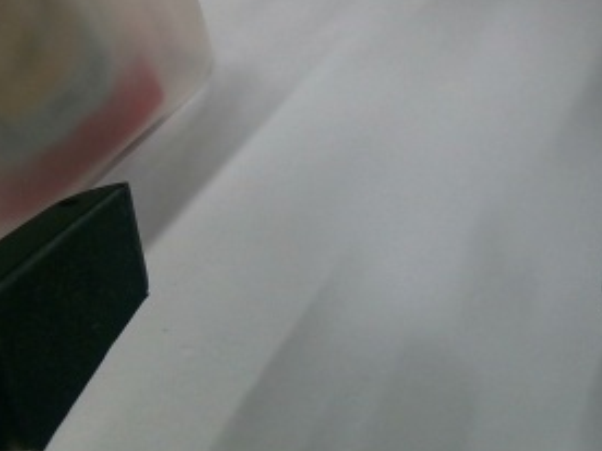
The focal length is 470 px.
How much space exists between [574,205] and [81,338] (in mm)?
143

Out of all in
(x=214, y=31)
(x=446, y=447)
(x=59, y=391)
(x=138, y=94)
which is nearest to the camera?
(x=59, y=391)

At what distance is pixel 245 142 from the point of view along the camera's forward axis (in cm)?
18.4

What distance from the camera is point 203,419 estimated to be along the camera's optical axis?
133mm

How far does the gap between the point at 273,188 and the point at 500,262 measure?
8.0 cm

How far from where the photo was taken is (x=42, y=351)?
6.6cm

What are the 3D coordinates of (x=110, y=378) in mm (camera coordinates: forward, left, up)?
(144, 55, -45)

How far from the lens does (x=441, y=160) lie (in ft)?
0.538

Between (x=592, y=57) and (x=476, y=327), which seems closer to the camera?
(x=476, y=327)

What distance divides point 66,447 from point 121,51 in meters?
0.121

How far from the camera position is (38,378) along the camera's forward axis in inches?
2.59

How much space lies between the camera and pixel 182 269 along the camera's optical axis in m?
0.160

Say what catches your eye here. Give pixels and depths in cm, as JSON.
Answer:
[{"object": "bin", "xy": [20, 83], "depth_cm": 13.9}]

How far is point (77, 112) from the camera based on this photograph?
0.521ft

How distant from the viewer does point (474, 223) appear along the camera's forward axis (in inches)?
5.86

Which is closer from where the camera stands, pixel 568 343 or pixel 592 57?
pixel 568 343

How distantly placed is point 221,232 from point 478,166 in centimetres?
9.2

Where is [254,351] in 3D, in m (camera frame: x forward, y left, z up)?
(0.140, 0.013, -0.037)
